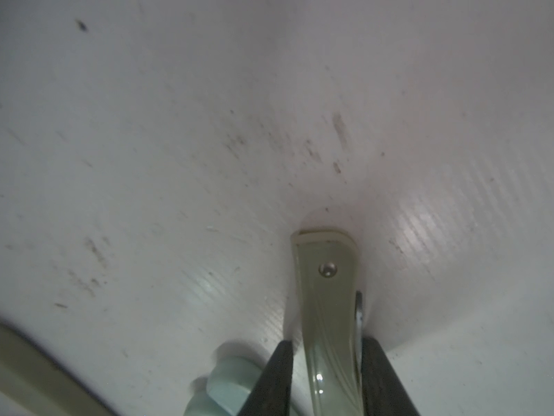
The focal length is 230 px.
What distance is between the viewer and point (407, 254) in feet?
0.24

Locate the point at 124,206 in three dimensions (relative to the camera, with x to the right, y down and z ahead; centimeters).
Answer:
(-5.1, 0.0, 8.6)

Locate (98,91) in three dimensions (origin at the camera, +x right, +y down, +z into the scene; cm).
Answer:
(-5.1, -3.2, 7.6)

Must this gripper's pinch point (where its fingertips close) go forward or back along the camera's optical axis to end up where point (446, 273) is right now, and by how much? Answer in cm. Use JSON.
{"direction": "back", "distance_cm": 2.0}

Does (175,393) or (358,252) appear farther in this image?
(175,393)

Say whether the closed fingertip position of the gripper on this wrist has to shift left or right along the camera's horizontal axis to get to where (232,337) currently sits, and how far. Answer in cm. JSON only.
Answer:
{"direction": "left", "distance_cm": 3.5}

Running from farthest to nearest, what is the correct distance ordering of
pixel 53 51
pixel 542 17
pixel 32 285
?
1. pixel 32 285
2. pixel 53 51
3. pixel 542 17

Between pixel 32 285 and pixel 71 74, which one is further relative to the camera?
pixel 32 285

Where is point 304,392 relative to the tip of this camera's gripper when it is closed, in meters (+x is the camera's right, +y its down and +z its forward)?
(-0.005, 0.021, 0.006)

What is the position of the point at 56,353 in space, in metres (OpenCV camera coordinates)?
(-0.096, 0.060, 0.115)

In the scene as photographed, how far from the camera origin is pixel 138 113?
76mm

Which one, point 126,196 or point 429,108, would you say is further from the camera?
point 126,196

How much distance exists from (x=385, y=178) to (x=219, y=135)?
51mm

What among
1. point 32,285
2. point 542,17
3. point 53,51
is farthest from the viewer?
point 32,285

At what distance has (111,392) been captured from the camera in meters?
0.12

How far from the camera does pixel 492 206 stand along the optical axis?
0.209 ft

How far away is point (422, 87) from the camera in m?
0.06

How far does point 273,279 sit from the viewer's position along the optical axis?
0.277 feet

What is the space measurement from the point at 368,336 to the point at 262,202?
0.203ft

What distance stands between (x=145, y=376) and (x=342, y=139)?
126 millimetres

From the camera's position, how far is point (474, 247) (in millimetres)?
68

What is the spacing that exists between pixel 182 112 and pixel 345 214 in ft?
0.19

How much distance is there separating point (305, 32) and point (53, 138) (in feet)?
0.27

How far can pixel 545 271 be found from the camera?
6.6 cm

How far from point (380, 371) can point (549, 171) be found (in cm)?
7.5

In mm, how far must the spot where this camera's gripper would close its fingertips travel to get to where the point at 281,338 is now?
16

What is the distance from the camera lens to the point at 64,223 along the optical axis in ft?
0.30
